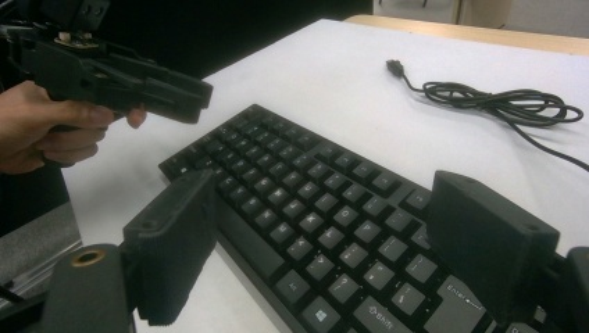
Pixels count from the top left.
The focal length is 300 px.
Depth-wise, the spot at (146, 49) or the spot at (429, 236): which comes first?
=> The spot at (429, 236)
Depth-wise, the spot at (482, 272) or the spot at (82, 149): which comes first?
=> The spot at (482, 272)
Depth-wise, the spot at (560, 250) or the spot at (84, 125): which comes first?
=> The spot at (560, 250)
